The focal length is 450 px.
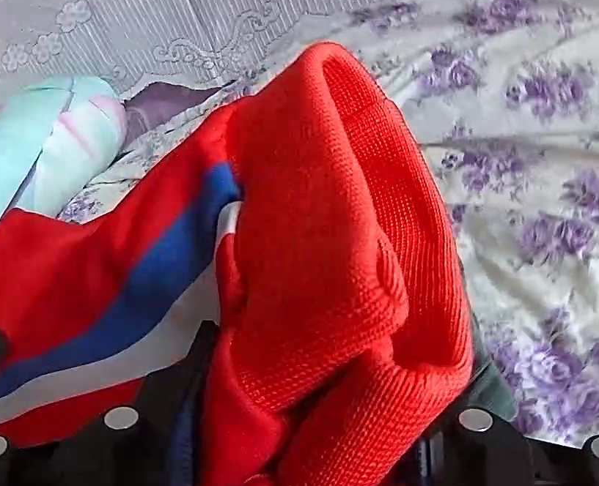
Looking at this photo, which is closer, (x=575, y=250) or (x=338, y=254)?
(x=338, y=254)

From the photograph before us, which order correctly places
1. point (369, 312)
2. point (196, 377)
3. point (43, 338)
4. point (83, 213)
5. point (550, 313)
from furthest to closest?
point (83, 213) > point (550, 313) > point (43, 338) > point (196, 377) > point (369, 312)

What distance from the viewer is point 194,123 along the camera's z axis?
44.1 cm

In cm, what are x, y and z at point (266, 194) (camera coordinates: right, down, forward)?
(-0.7, -1.0, 9.5)

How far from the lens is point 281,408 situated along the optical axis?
3.04 inches

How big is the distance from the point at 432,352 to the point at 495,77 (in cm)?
26.0

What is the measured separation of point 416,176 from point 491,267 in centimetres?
14.7

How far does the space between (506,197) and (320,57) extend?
0.613ft

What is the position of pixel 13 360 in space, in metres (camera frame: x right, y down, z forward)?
(-0.116, 0.049, 0.153)

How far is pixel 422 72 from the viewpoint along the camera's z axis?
29.9 centimetres

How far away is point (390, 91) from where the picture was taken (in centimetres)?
30.7

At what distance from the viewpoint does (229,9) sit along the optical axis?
0.42 meters

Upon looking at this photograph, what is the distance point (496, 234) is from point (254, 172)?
17.5cm

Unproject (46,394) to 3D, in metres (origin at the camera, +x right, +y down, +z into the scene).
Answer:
(-0.089, 0.054, 0.136)

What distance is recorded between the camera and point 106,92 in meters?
0.48

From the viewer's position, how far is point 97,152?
457 mm

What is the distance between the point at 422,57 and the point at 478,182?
110mm

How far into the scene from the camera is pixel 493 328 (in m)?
0.19

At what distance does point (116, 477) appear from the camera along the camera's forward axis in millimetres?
63

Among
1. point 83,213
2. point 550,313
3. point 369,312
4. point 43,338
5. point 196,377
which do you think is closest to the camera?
point 369,312

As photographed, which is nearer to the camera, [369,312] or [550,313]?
[369,312]

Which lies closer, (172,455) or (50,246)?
(172,455)

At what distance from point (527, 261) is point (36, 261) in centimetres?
23.5
